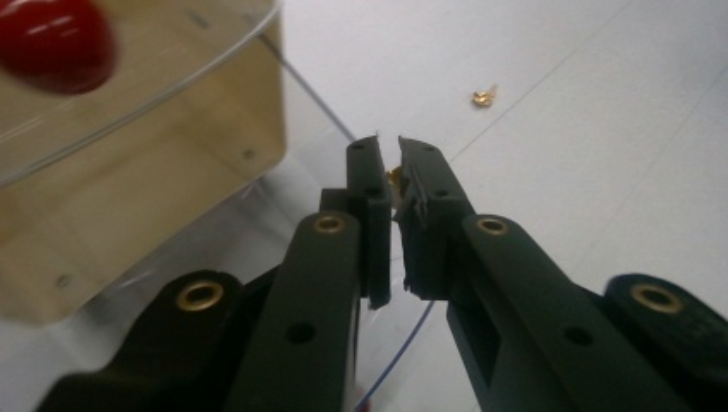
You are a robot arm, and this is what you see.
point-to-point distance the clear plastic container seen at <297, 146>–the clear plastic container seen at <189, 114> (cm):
5.9
